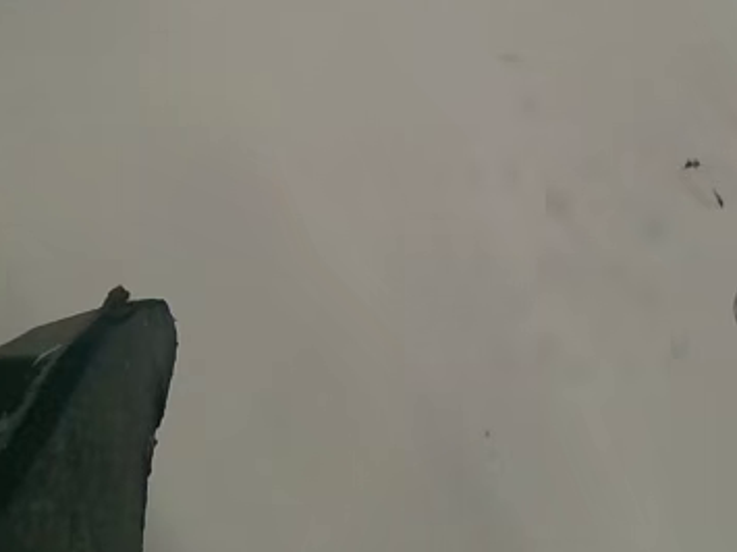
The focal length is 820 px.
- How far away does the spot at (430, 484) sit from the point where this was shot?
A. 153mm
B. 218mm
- A
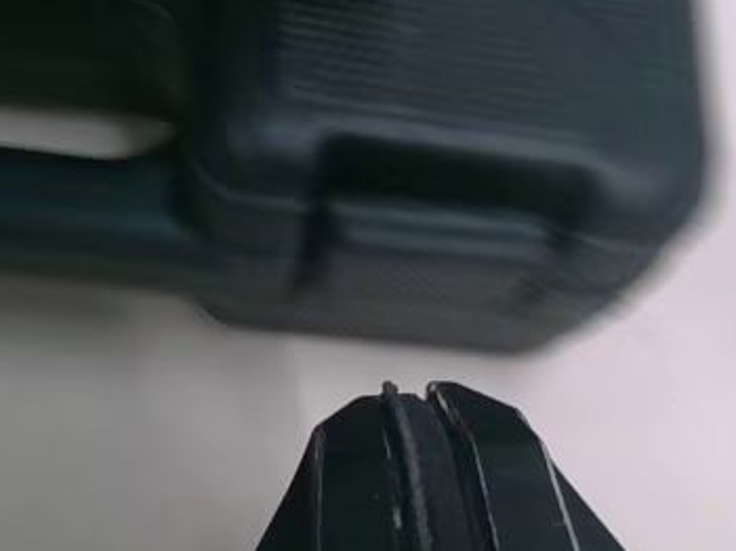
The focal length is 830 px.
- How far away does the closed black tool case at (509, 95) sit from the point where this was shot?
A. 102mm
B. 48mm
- A
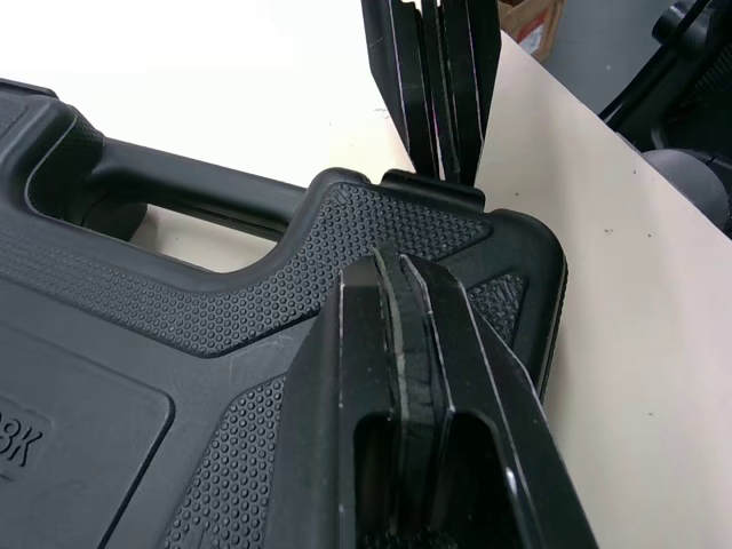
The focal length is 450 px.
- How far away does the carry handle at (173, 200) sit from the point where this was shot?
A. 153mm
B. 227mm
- A
